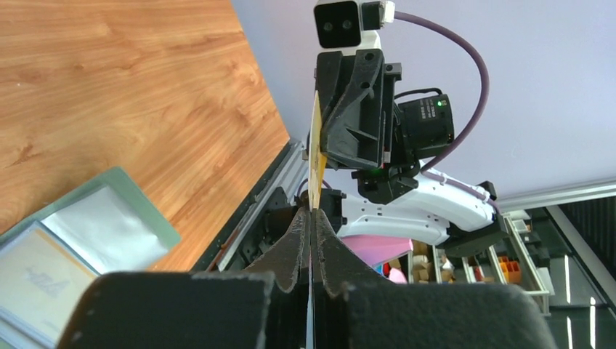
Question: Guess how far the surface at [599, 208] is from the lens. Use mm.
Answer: 4034

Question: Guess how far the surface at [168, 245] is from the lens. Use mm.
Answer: 321

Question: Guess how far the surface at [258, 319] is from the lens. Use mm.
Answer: 30

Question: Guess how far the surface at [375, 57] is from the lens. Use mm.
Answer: 256

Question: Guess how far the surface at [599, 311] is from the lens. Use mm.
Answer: 3794

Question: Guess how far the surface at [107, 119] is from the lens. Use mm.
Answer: 342

